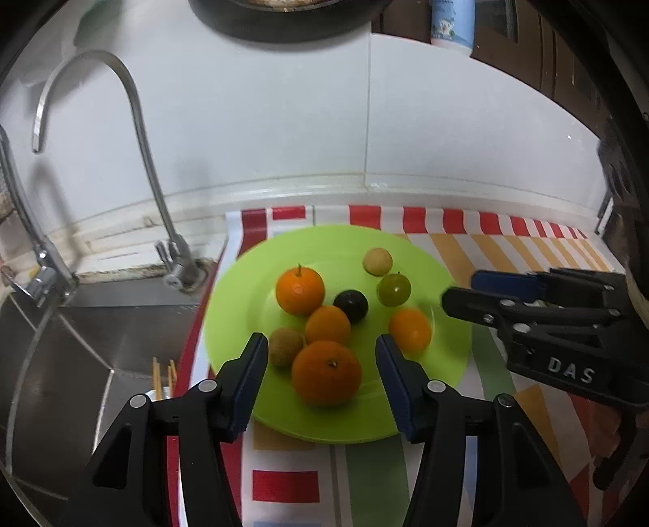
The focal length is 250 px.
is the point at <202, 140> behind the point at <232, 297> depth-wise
yes
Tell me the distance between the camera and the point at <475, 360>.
It's roughly 0.17 m from the lens.
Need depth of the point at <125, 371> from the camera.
Roughly 0.18 m from the viewpoint.
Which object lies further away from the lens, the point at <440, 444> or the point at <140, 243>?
The point at <140, 243> is farther.
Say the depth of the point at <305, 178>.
0.29 m, roughly.
